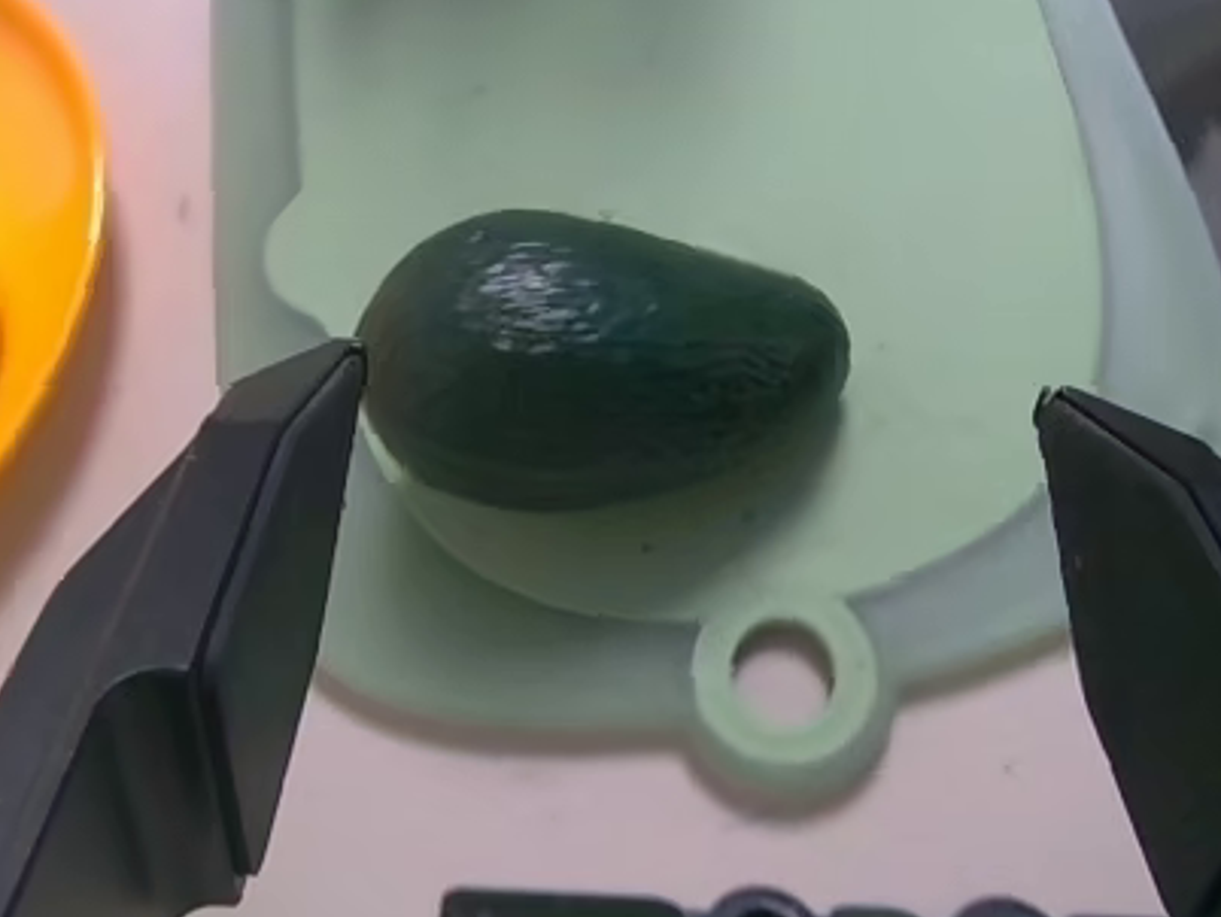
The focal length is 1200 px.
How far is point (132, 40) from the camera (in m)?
0.313
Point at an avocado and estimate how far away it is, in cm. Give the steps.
Position in the image: (560, 359)
Edge pixels: (604, 223), (604, 502)
Size in pixels = 502 − 223 = 279 px
Physical size ≈ 4.9 cm
Depth = focal length × physical size / size in pixels = 1200 × 4.9 / 279 = 21.1 cm
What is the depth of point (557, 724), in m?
0.229
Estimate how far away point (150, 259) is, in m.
0.285
